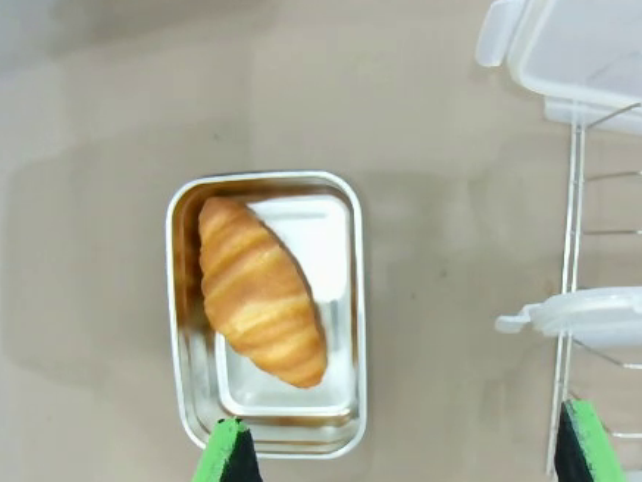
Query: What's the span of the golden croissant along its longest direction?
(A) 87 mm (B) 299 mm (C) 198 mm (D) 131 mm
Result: (D)
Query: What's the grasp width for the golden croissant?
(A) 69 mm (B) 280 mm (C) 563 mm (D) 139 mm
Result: (A)
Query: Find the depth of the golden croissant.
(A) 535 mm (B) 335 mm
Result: (B)
